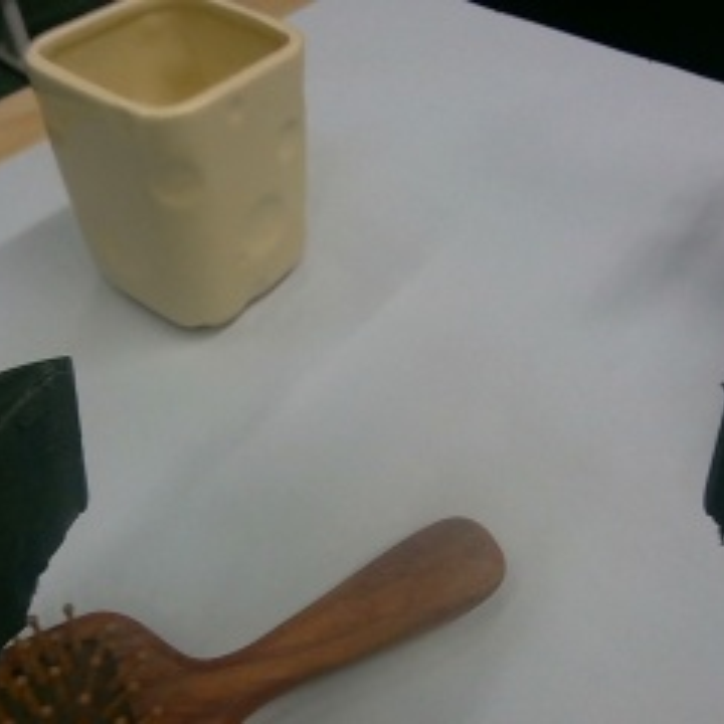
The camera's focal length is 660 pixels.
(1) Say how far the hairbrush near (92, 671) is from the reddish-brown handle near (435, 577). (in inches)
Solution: 4.2 in or so.
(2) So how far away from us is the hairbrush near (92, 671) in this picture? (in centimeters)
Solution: About 19.0 cm from the camera.
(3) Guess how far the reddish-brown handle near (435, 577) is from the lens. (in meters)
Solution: Somewhere near 0.211 m.
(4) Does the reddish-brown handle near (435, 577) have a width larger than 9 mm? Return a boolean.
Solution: true
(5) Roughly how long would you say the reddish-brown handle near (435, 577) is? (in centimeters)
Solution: I'd guess 9.3 cm.
